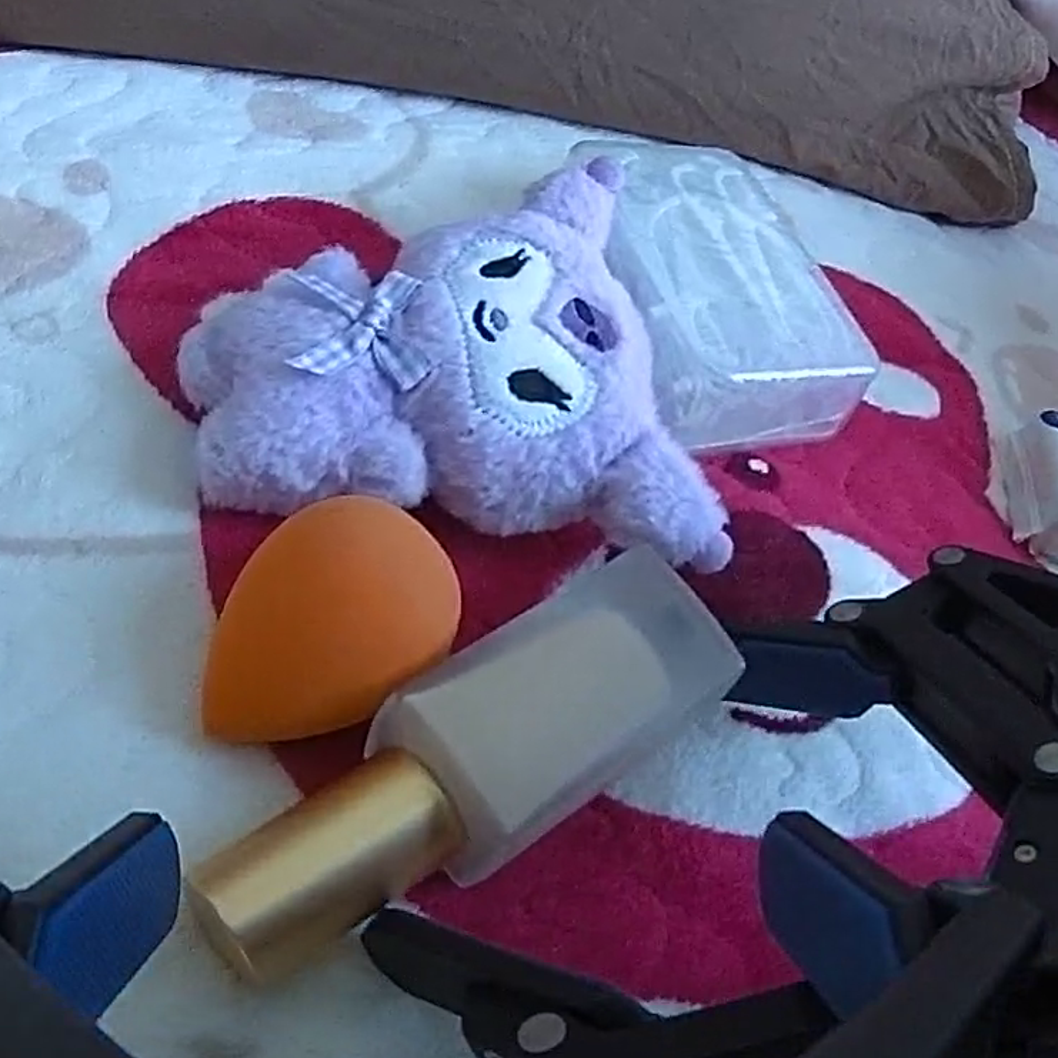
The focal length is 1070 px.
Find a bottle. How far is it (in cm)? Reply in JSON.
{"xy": [511, 734], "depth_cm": 18.1}
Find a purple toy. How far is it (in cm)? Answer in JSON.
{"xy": [489, 380], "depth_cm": 21.1}
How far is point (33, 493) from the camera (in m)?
0.211
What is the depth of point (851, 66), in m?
0.305
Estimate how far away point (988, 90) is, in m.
0.324
